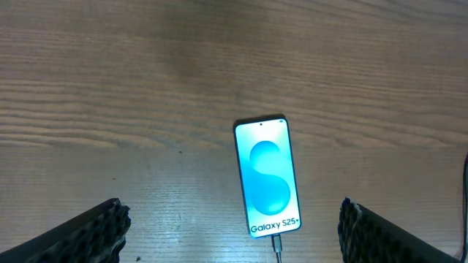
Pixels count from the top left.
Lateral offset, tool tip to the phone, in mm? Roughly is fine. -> 40 mm right
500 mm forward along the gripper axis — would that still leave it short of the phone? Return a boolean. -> false
